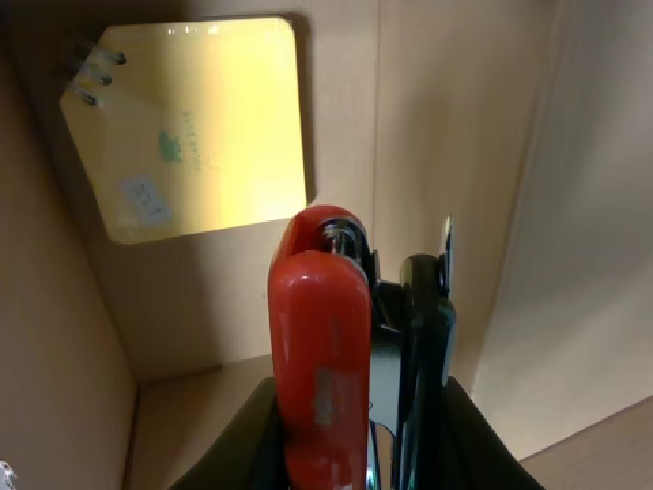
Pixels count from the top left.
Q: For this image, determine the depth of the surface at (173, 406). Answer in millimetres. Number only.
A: 229
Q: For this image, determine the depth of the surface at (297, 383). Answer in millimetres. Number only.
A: 69
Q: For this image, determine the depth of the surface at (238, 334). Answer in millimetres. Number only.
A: 243
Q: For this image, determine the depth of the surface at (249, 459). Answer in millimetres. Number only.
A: 63
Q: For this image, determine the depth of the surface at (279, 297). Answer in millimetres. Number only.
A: 64
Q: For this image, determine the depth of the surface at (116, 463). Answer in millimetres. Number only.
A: 197
